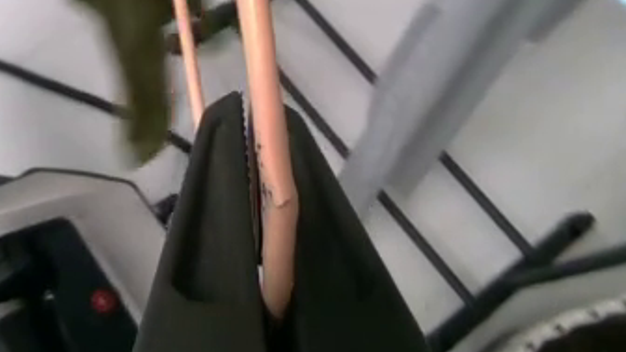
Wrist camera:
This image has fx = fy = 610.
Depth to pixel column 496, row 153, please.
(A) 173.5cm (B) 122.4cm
B
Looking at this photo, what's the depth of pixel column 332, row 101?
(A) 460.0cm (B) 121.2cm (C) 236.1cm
B
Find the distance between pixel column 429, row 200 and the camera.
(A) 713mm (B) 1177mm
B
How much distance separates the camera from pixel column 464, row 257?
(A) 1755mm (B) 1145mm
B
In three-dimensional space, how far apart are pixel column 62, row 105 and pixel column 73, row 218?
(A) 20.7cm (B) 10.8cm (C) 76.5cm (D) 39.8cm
D
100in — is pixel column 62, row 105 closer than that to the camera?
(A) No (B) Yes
B
